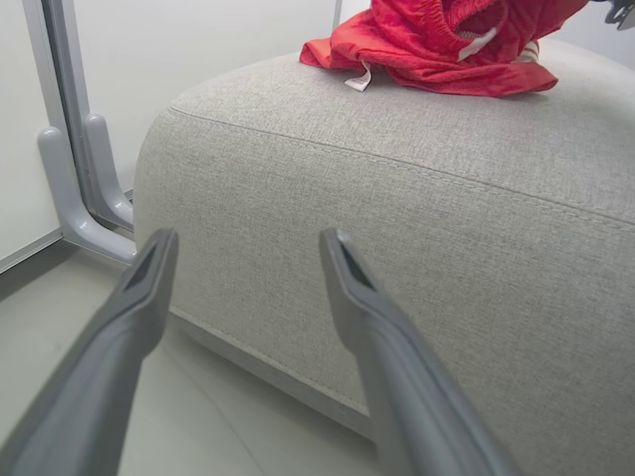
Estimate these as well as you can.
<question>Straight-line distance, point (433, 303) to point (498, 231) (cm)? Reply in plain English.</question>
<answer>About 6.1cm apart.</answer>
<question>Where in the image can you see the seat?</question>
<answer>(459, 200)</answer>
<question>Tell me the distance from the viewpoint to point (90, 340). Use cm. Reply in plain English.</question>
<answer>About 6.4cm.</answer>
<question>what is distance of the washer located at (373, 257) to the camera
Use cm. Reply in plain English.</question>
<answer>I can't see the washer here.</answer>
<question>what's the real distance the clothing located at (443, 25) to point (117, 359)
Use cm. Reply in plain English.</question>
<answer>~31.2cm</answer>
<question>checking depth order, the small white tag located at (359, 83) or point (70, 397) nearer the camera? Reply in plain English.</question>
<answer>It looks like point (70, 397) is nearer.</answer>
